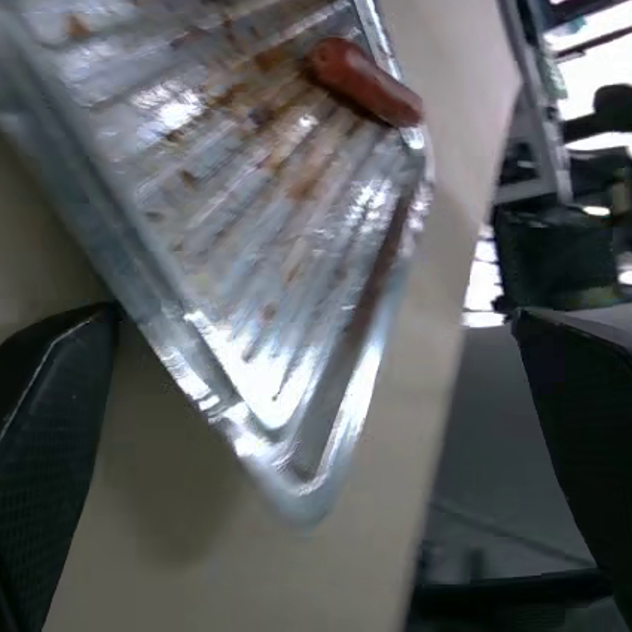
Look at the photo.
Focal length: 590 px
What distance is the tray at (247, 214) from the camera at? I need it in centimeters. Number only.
14.3
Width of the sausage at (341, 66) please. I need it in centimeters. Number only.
1.4
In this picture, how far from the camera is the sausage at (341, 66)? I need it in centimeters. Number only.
18.8
